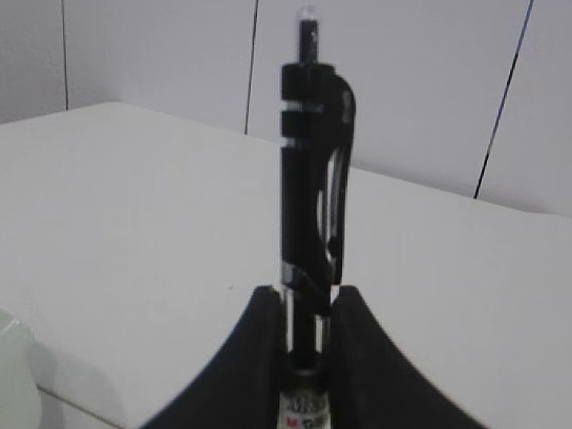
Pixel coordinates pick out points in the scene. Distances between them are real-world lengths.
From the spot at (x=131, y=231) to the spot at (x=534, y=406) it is 16 in.
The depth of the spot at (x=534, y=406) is 15 in.
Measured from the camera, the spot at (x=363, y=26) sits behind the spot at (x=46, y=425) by 17 in.
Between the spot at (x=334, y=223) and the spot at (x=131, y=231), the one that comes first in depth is the spot at (x=334, y=223).
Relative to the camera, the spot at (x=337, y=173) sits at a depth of 4 in.
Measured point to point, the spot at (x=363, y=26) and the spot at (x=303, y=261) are 29 in apart.
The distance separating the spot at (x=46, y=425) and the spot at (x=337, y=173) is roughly 12 in.
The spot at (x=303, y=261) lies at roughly 4 in from the camera.
